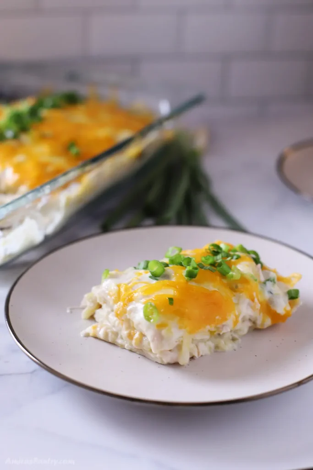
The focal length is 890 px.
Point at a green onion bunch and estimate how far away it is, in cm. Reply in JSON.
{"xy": [172, 191], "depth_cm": 68.1}
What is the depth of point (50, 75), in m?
0.855
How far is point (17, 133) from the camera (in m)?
0.679
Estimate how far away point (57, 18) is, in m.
0.859
